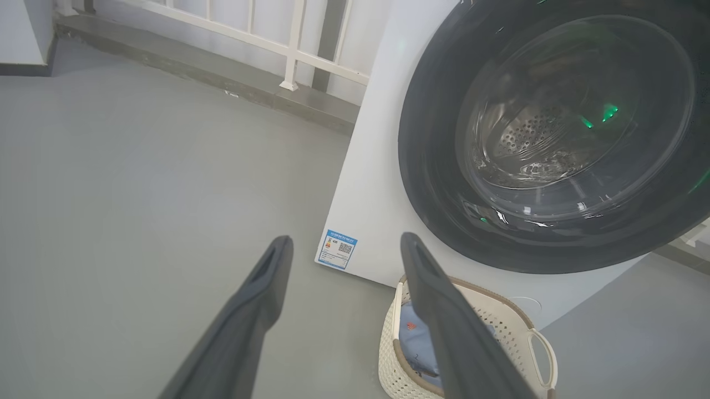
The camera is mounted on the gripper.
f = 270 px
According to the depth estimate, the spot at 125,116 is 85.0 cm from the camera.
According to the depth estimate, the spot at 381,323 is 57.3 cm from the camera.
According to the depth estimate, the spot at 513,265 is 48.0 cm from the camera.
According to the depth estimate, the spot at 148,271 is 51.2 cm from the camera.
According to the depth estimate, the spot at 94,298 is 44.8 cm from the camera.
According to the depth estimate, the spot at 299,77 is 122.7 cm from the camera.
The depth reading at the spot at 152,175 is 70.1 cm.
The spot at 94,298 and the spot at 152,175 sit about 34.8 cm from each other.
